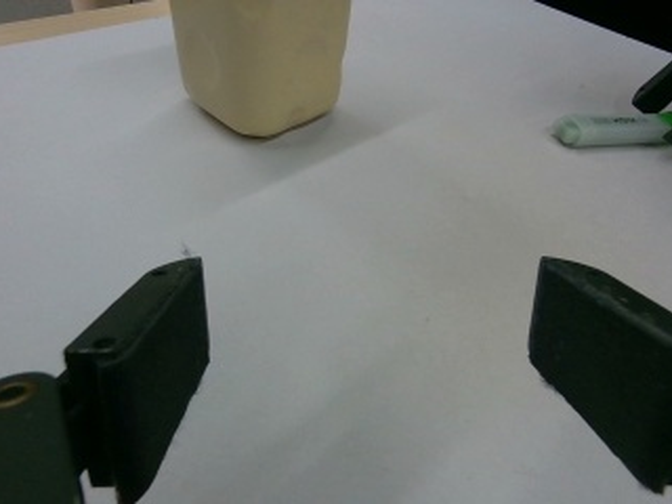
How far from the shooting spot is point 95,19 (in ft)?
1.40

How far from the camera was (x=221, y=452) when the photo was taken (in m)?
0.15

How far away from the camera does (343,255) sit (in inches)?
8.77

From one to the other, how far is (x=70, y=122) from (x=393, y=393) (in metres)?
0.25

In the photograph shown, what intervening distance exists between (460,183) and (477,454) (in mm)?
161

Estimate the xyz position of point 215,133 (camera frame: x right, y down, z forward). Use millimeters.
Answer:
(-75, -74, 283)

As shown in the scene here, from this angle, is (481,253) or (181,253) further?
(481,253)

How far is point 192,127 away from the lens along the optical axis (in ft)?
0.94

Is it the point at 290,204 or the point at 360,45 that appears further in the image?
the point at 360,45

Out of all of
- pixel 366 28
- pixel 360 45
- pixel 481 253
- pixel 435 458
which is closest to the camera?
pixel 435 458

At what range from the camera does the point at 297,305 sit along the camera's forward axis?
0.20 m

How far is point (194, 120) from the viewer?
0.954 feet

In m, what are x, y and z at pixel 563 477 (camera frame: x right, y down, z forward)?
(0.080, 0.079, 0.159)

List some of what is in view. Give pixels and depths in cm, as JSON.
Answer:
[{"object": "highlighter", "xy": [616, 127], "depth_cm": 31.7}, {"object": "cup", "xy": [261, 64], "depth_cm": 23.8}]

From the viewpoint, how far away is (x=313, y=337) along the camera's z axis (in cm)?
18.9

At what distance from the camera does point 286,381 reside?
0.17 m

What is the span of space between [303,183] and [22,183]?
0.481ft

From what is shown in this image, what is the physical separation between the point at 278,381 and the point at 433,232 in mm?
116
